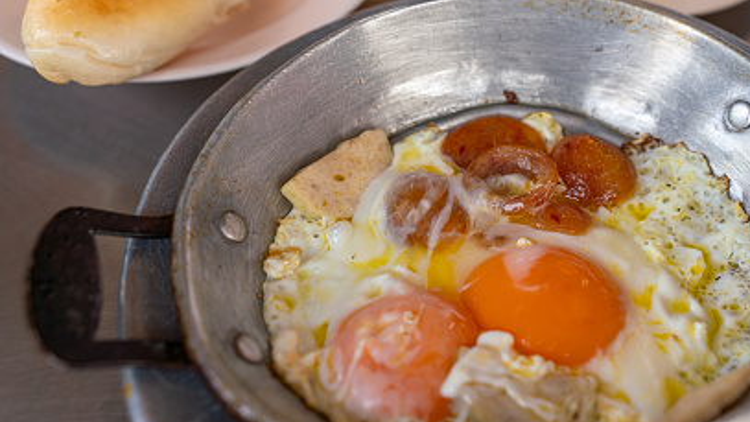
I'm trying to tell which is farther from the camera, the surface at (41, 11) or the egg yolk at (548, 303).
The surface at (41, 11).
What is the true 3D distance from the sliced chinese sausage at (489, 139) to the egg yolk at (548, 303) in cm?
6 cm.
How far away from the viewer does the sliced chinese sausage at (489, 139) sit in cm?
27 cm.
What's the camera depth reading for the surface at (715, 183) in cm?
26 cm.
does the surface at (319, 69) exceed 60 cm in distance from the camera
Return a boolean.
False
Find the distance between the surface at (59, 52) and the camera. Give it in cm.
27 cm.
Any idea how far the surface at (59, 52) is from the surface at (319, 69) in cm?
8 cm.
